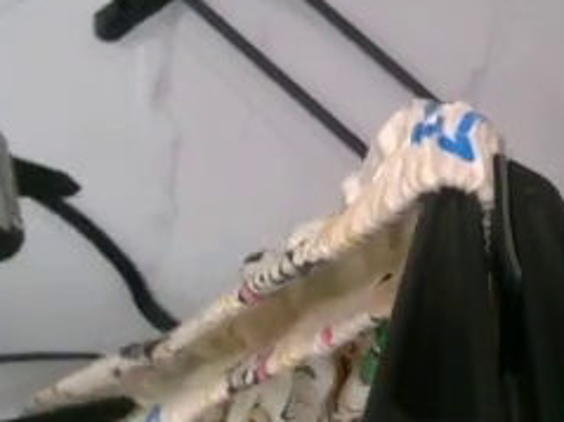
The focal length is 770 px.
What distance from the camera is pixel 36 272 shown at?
1.030m

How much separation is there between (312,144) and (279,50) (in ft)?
0.544

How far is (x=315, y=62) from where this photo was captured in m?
1.191

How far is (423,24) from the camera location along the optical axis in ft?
4.063

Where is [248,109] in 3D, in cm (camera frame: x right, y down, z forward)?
(-4.3, -14.8, 114.8)

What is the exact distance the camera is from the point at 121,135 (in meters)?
1.114

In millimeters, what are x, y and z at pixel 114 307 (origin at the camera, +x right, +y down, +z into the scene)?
(-205, 122, 1019)

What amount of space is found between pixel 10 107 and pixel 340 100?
0.455m

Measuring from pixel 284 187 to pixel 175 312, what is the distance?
0.229 meters

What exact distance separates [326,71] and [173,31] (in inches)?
9.19

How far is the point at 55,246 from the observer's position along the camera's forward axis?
41.08 inches

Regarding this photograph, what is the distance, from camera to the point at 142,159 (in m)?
1.104

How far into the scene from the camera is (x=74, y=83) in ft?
3.732

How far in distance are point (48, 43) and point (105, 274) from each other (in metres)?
0.358

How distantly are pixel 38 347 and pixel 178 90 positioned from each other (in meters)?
0.399

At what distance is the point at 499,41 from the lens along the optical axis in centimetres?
124.1

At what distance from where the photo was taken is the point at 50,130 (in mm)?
1107

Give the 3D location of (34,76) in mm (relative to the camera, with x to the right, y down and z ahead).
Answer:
(-335, -186, 1136)
